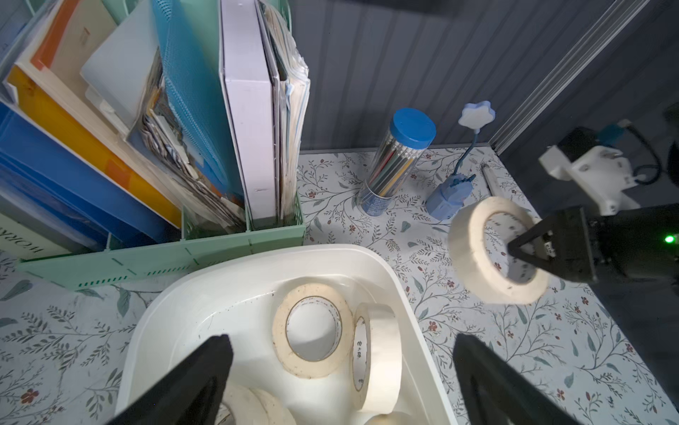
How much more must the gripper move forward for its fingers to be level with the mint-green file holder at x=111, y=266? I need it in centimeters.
18.4 cm
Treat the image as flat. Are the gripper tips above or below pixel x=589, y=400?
above
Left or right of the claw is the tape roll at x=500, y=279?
right
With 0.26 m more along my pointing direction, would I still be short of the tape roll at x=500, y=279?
no
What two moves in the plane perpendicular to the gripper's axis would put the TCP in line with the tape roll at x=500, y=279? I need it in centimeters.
right 17.6 cm, down 9.0 cm
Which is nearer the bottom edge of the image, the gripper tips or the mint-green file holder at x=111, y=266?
the gripper tips
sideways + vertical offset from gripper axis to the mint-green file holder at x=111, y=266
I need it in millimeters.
left 296 mm, down 111 mm
